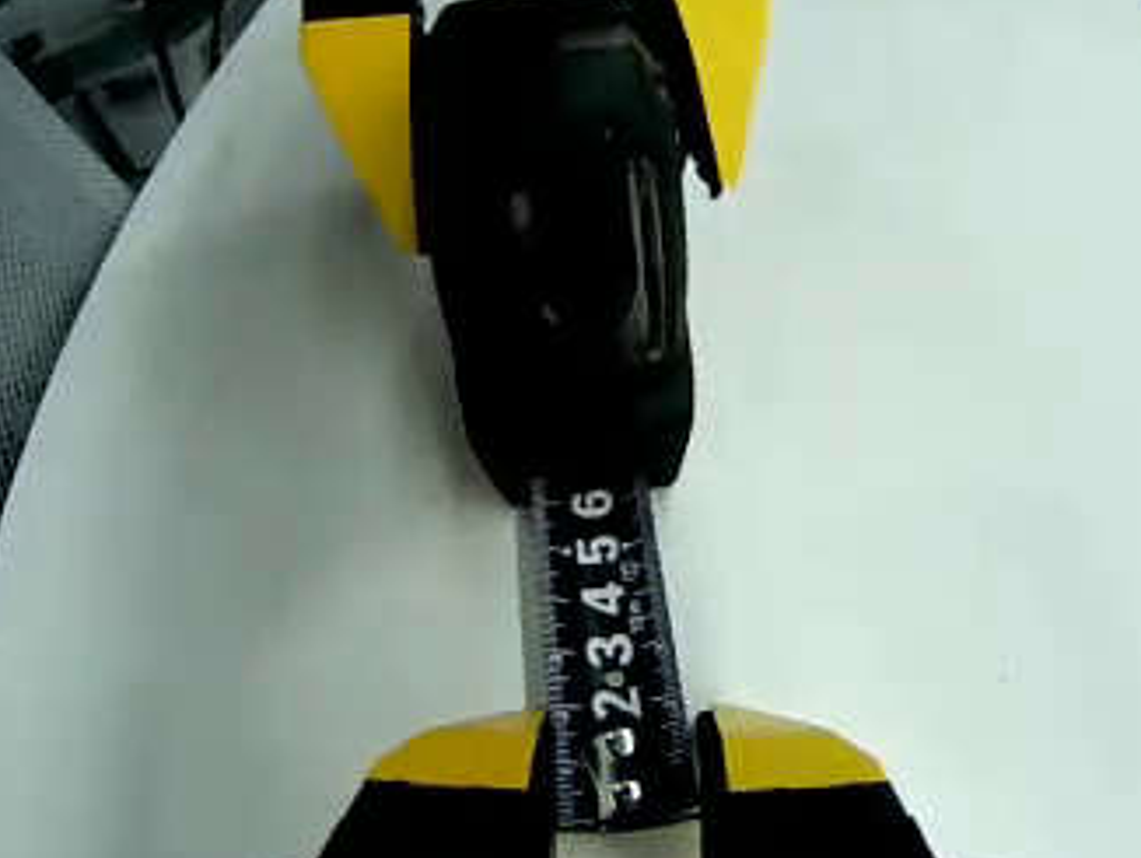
Input: Find the true width of the tape measure @ (596, 565). In inches, please. Tell me briefly.
Output: Around 0.9 inches across.
